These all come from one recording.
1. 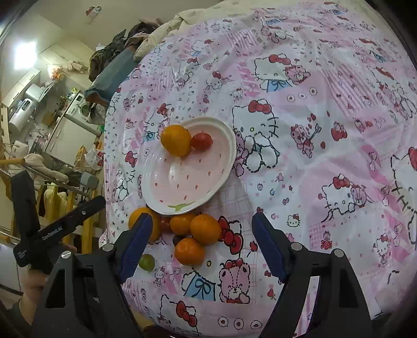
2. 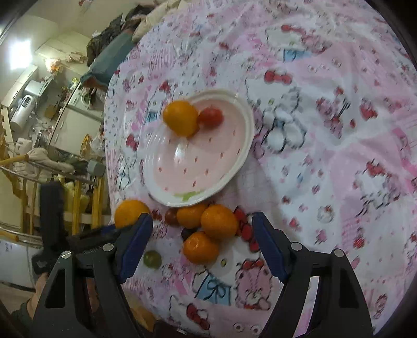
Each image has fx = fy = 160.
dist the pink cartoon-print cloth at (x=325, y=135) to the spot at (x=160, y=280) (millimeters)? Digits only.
307
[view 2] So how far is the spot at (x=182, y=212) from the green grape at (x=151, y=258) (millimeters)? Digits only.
103
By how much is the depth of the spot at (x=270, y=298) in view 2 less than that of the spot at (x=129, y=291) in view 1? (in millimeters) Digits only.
118
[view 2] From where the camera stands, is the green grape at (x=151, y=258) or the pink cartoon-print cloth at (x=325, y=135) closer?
pink cartoon-print cloth
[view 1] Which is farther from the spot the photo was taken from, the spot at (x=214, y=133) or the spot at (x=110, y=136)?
spot at (x=110, y=136)
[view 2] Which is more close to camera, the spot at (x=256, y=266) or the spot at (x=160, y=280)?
spot at (x=256, y=266)
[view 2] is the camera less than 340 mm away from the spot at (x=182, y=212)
yes
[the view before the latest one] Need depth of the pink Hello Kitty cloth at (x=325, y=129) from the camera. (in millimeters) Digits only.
179
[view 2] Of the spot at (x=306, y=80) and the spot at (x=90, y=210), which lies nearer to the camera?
spot at (x=306, y=80)
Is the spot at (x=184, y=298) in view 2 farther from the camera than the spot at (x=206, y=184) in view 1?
no
